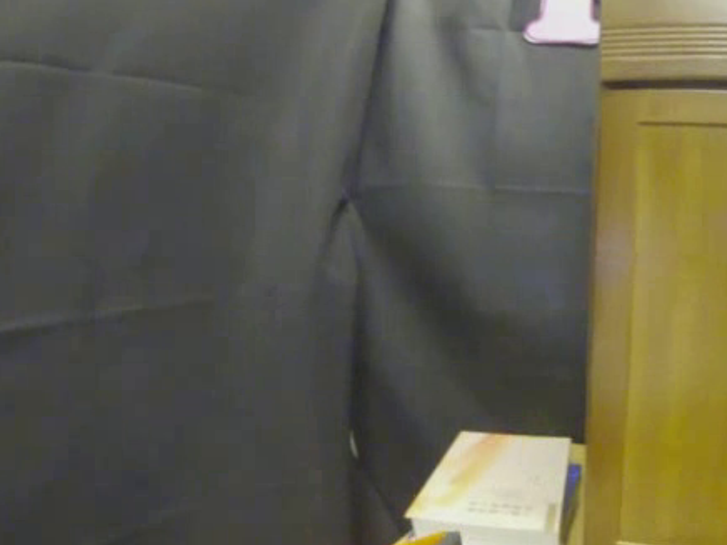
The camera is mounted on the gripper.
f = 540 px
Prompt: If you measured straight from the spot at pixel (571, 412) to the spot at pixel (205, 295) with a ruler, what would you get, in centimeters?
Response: 71.0 centimeters.

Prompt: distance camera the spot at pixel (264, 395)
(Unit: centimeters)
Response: 90.2 centimeters.

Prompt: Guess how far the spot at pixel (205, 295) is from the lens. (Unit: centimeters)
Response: 85.3 centimeters.

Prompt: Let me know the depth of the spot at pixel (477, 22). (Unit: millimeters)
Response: 1049 millimeters.

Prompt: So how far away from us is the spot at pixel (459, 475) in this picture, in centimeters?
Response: 63.7 centimeters.

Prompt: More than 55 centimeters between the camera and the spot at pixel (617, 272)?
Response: No.

